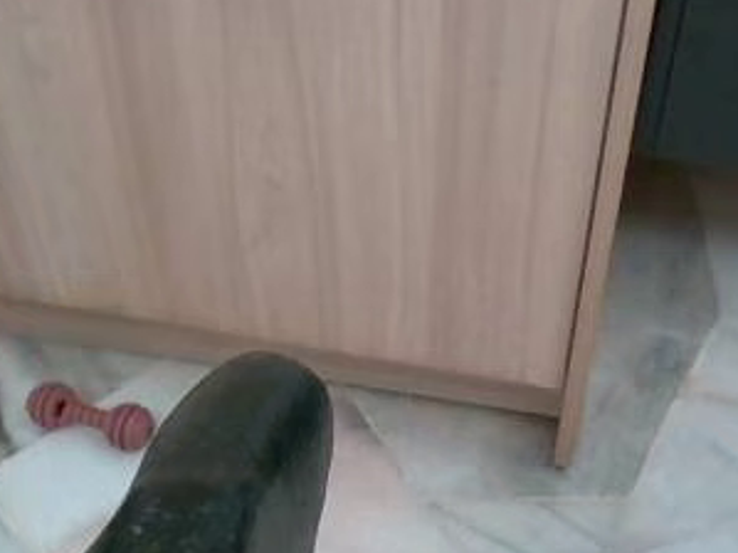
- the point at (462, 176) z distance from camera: 69.2 centimetres.
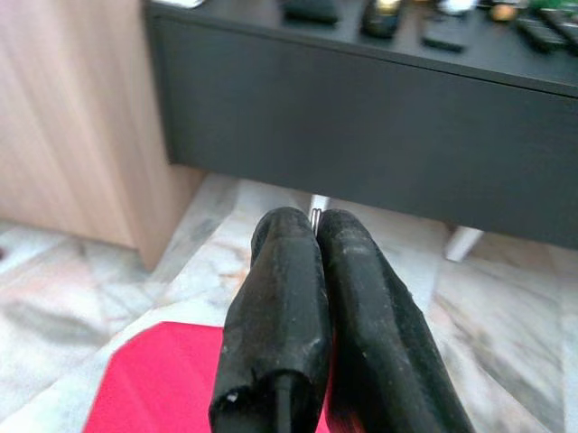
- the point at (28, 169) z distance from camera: 68.8 centimetres.
